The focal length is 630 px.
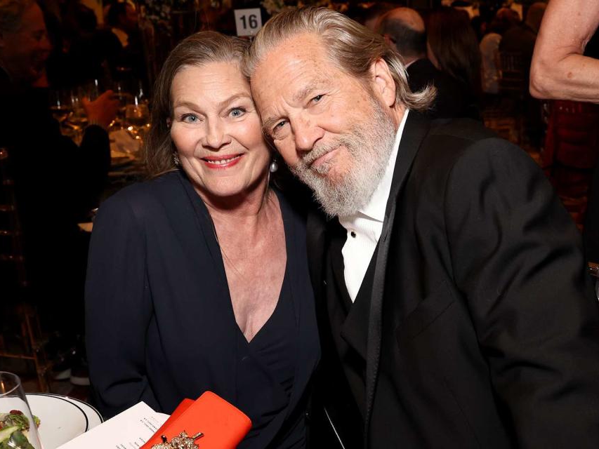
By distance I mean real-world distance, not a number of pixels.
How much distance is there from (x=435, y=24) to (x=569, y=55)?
3408 millimetres

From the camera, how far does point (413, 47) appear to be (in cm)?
456

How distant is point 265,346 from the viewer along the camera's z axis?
6.42ft

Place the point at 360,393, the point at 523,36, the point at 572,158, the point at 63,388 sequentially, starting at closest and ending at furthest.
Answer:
the point at 360,393 → the point at 63,388 → the point at 572,158 → the point at 523,36

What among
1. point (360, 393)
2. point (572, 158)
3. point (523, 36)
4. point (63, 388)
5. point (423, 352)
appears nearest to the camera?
point (423, 352)

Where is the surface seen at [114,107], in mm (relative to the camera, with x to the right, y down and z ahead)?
(-1125, -709, 3840)

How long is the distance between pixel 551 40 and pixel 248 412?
4.75 ft

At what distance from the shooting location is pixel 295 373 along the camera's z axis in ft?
6.39

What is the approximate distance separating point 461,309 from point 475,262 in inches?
4.7

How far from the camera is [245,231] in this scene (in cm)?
210

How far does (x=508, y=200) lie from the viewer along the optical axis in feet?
3.85

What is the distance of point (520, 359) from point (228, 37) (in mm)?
1311

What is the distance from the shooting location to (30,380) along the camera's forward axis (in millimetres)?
3767

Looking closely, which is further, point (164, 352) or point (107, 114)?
point (107, 114)

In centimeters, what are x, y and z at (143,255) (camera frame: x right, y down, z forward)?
(-45, 9, 183)

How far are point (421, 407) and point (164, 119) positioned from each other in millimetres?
1252

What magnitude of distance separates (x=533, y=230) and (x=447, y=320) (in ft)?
0.87

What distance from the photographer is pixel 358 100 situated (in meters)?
1.63

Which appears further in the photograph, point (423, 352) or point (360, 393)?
point (360, 393)

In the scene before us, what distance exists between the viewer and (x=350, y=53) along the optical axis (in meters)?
1.65

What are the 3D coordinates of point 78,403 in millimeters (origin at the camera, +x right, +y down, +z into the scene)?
(-474, 384, 1357)

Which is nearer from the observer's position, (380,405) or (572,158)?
(380,405)

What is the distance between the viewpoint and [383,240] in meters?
1.43
